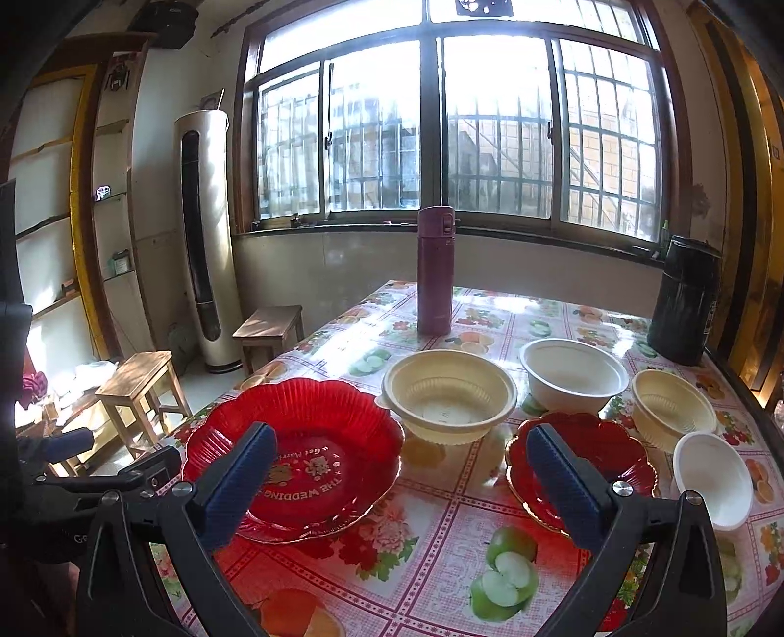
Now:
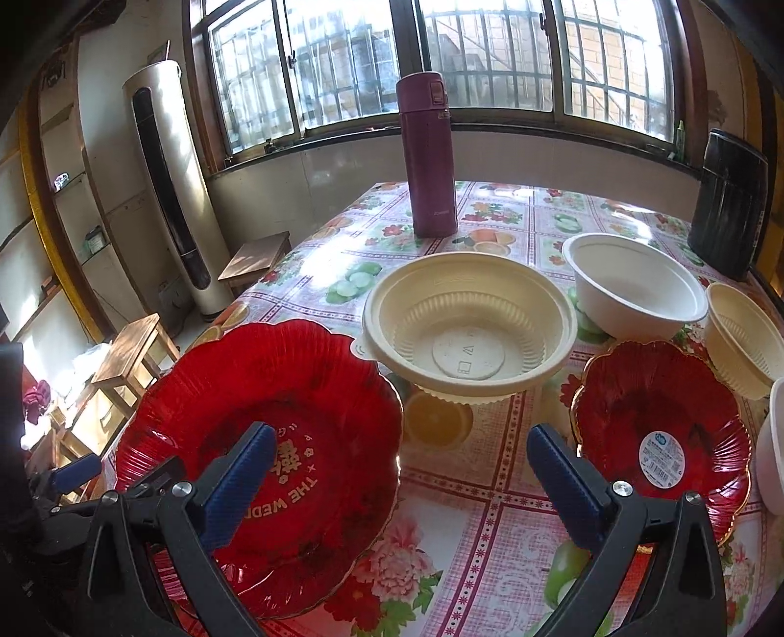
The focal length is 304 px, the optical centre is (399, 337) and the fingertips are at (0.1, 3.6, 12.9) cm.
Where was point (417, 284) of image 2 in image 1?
[417, 369]
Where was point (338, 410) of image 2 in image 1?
[360, 439]
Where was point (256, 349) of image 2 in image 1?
[303, 395]
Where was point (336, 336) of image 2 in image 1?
[363, 394]
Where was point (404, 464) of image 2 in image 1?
[399, 474]
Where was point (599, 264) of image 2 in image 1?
[549, 362]
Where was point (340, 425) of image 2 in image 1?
[360, 448]
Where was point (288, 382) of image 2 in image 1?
[324, 420]
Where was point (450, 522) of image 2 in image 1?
[425, 509]
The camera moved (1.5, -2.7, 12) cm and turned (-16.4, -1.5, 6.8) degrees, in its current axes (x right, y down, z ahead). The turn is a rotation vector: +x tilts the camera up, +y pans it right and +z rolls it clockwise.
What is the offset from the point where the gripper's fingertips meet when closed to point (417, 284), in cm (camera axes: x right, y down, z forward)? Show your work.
Match in image 1: (417, 369)
Lens distortion: small
Corrected for the turn = (417, 369) rotated by (16.4, 1.5, -6.8) degrees = (424, 279)
Parallax in x = 424 - 417 = 7 px, too small to triangulate
Depth by eye ~ 24.2 cm
Right of the camera = (x - centre x) * depth / focal length = (417 - 399) * 24.2 / 304 = 1.4 cm
Down from the camera = (y - centre y) * depth / focal length = (284 - 337) * 24.2 / 304 = -4.2 cm
From the fingertips = (right, down, depth) - fingertips = (1.4, -4.2, 24.2) - (0.1, 3.6, 12.9) = (1.3, -7.8, 11.3) cm
Between the fingers? no
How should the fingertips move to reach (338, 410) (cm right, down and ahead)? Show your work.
Match in image 1: (360, 439)
Lens distortion: too large to triangulate
Depth by eye ~ 19.4 cm
Right of the camera ~ -4.0 cm
Down from the camera ~ 4.9 cm
From the fingertips = (right, down, depth) - fingertips = (-4.0, 4.9, 19.4) - (0.1, 3.6, 12.9) = (-4.1, 1.3, 6.5) cm
Between the fingers? no
